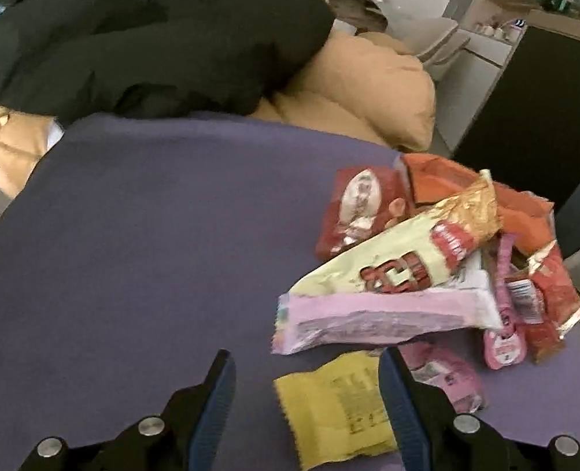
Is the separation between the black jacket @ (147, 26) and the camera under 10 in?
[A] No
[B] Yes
A
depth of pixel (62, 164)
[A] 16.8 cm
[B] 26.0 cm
B
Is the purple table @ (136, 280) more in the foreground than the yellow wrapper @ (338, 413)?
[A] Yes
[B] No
B
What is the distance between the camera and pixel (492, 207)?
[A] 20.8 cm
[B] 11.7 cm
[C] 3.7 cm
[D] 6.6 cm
A
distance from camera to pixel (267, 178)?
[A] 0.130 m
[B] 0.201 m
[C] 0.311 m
C
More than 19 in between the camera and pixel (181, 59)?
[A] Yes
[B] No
B
